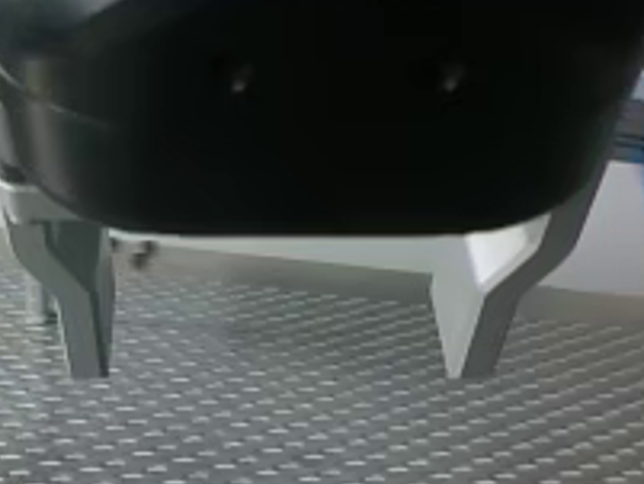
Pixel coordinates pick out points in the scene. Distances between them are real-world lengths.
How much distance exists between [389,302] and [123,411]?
227 millimetres

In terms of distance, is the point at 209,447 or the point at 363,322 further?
the point at 363,322

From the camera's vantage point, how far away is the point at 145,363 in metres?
0.55

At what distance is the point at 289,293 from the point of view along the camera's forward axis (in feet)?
2.17

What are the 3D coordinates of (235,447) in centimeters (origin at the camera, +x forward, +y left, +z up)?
(47.0, 4.2, -10.0)

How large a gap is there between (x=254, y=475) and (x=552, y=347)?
0.788ft

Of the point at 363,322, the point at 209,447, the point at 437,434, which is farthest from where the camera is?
the point at 363,322

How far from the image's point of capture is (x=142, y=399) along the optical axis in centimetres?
50.5

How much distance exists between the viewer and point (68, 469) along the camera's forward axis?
0.43 metres

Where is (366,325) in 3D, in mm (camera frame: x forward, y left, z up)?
(621, -28, -53)

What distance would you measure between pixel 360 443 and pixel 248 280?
0.727 feet

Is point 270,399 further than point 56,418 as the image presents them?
Yes

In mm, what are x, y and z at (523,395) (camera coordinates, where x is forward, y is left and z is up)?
(550, -111, -85)

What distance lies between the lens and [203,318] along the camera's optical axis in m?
0.61

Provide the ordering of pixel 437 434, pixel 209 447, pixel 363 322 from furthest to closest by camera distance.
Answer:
pixel 363 322, pixel 437 434, pixel 209 447

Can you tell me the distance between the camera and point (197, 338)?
0.58m

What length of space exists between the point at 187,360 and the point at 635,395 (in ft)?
0.82

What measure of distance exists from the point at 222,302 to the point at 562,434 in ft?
0.76

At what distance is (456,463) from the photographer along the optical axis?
474mm

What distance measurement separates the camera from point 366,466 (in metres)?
0.46

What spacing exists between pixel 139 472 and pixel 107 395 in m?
0.08

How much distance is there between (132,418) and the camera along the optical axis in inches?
19.08

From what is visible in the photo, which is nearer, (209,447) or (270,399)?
(209,447)
